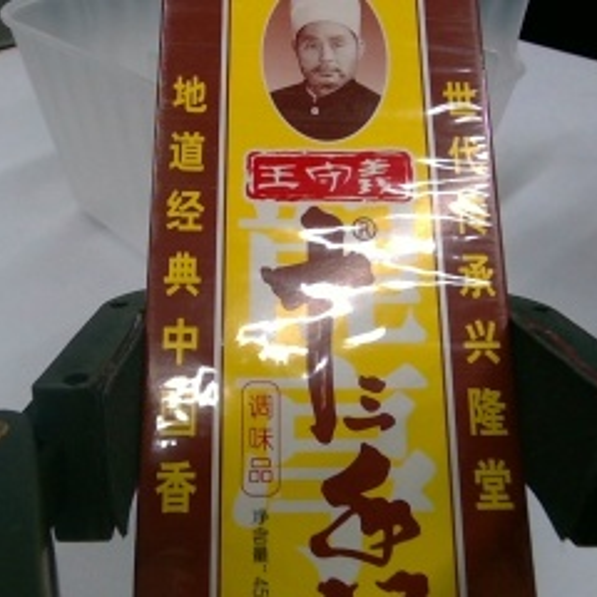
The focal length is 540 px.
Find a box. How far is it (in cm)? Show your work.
Pixel: (332, 486)
Opposite edges: (148, 298), (506, 298)
Apparent span = 506 - 148 = 358 px
Physical span: about 5.2 cm
Depth = focal length * physical span / apparent span = 540 * 5.2 / 358 = 7.8 cm
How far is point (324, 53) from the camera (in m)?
0.09
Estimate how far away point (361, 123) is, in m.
0.08
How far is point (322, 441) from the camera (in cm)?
7.4
